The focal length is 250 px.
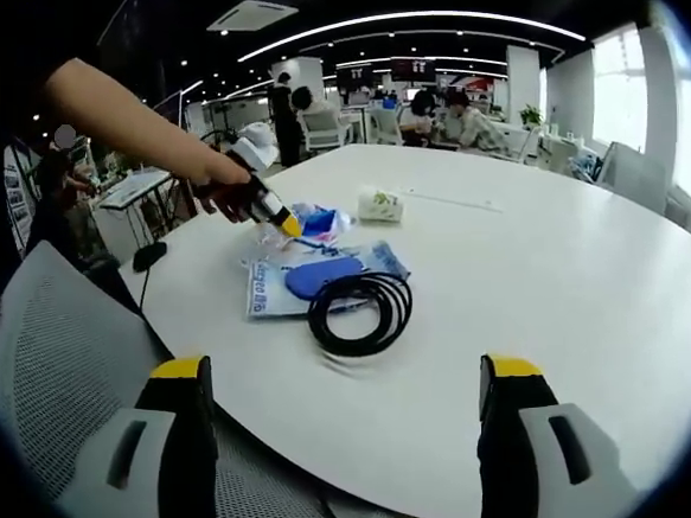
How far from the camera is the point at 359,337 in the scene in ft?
0.881

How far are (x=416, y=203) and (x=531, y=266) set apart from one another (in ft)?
0.985

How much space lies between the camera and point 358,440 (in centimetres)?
17.4

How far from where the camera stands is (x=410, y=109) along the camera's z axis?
223.3cm

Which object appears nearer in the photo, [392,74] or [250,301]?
[250,301]

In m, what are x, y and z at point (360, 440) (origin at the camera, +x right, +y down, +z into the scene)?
(0.013, 0.156, 0.173)

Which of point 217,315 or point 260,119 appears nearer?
point 217,315

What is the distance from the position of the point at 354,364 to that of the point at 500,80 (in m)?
6.220

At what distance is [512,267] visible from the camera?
33.4 cm

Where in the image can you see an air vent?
(248, 16)

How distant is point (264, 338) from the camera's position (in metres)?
0.277

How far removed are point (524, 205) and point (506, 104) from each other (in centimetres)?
541.5

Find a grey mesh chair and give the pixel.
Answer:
[61, 351]

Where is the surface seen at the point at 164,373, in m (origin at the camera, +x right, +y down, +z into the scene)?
(-0.074, 0.048, 0.075)

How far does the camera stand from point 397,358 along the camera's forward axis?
0.793ft

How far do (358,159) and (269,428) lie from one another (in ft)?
3.083

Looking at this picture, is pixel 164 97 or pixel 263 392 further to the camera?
pixel 164 97

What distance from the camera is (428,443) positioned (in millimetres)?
161

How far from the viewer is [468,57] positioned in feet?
12.607
